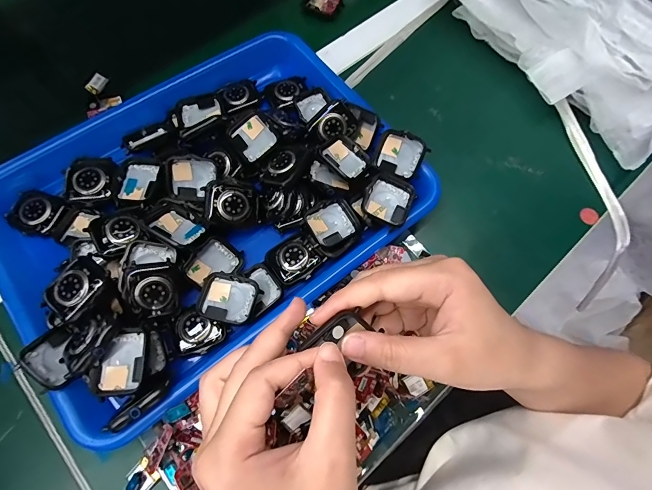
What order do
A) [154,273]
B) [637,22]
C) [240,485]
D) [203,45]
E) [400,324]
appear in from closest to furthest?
[240,485] → [400,324] → [154,273] → [637,22] → [203,45]

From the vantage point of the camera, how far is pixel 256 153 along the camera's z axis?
307 millimetres

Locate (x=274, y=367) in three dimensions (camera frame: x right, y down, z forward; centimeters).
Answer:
(-2.5, 6.0, 17.5)

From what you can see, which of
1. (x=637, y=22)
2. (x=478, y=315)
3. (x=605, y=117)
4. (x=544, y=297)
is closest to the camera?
(x=478, y=315)

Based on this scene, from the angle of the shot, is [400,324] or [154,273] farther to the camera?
[154,273]

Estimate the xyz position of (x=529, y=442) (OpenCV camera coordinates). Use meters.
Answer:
(0.135, 0.131, 0.237)

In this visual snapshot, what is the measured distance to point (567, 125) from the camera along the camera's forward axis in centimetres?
36.6

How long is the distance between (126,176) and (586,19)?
1.411ft

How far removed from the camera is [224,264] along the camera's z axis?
0.29 metres

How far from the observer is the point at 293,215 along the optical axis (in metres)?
0.30

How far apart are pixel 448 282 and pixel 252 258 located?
16.7cm

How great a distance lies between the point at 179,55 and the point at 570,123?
2.991 ft

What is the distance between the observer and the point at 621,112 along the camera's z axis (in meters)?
0.34

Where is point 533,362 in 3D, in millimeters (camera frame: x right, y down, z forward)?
(114, 65, 198)

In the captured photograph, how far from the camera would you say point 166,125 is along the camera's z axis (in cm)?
33.9

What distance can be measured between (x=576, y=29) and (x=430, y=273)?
315 millimetres

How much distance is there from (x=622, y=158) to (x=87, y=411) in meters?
0.50

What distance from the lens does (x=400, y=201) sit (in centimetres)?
29.7

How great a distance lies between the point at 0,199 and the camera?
0.967 feet

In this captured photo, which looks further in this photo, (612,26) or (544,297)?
(544,297)

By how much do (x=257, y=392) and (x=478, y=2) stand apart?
16.71 inches

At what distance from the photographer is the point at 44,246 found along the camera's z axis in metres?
0.31

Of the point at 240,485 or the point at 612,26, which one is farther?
the point at 612,26
